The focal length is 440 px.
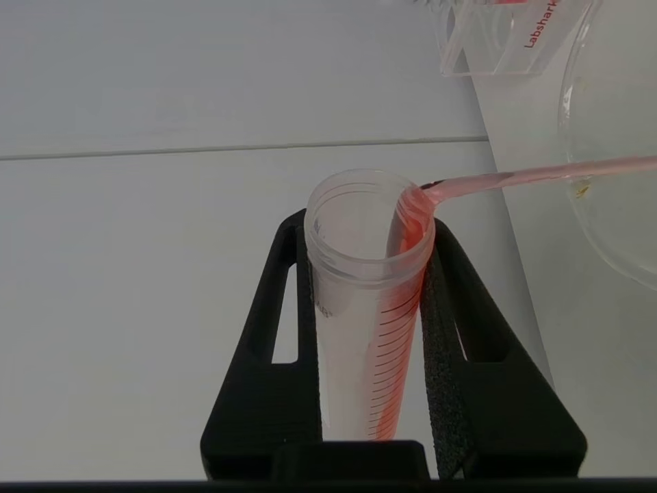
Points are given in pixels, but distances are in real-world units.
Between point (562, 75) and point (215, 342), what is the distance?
0.317 m

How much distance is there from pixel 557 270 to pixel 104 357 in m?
0.350

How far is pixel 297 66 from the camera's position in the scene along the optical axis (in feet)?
1.464

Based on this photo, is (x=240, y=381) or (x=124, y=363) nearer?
(x=240, y=381)

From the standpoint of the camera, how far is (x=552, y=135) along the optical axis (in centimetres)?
31.9

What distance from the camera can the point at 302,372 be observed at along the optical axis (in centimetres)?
7.8

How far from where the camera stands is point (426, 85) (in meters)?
0.445

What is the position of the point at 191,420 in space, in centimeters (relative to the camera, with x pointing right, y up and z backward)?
(-10.1, -12.8, -32.3)

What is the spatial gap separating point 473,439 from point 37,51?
54.0 cm

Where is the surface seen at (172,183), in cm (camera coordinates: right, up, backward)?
(-14.0, 5.7, -39.3)

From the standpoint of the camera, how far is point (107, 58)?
0.440 metres

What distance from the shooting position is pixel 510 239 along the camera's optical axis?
39.2cm

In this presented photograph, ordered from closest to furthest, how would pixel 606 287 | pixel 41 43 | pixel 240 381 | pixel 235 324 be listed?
1. pixel 240 381
2. pixel 606 287
3. pixel 235 324
4. pixel 41 43

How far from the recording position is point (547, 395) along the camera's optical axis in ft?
0.235

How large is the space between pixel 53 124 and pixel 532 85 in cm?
42.2

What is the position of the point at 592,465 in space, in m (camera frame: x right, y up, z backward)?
(0.177, -0.147, -0.296)

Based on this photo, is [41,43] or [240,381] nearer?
[240,381]

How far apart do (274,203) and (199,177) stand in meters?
0.072

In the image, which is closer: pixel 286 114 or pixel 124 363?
pixel 124 363

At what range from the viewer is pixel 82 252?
0.369 meters

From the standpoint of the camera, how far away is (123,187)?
391 mm

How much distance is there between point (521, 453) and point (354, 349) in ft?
0.215

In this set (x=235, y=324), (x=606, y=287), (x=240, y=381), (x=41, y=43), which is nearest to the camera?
(x=240, y=381)
